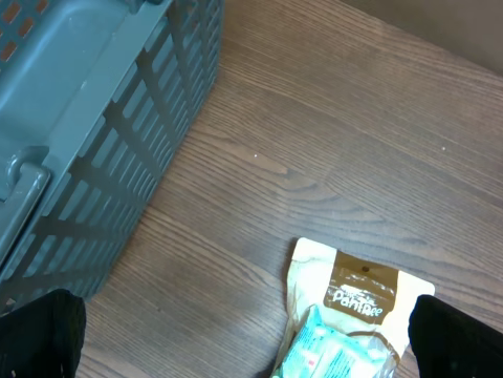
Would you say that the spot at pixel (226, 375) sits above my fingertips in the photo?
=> no
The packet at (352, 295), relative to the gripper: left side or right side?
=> right
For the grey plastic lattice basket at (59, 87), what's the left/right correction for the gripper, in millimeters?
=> left: 228
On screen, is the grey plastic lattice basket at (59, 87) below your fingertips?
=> no
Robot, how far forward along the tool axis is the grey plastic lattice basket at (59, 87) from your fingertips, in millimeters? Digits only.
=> 361
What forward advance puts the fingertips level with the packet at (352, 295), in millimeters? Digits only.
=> 196
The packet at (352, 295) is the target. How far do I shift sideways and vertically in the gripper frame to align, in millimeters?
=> right: 113, down: 179
